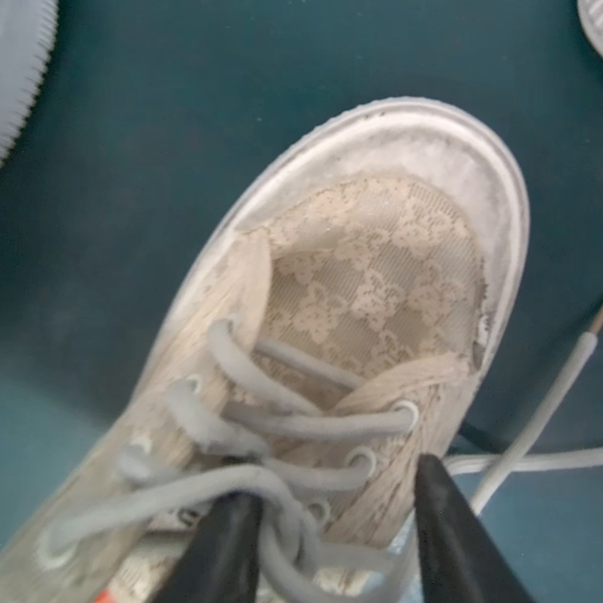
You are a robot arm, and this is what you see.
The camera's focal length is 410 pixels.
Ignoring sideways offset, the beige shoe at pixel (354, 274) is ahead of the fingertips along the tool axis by 5.7 centimetres.
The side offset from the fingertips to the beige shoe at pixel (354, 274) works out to 1.0 centimetres right.
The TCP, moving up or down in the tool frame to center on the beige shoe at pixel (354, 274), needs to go 2.1 centimetres up.
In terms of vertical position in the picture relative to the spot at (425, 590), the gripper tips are further up.
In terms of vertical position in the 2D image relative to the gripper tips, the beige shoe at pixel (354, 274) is further up.
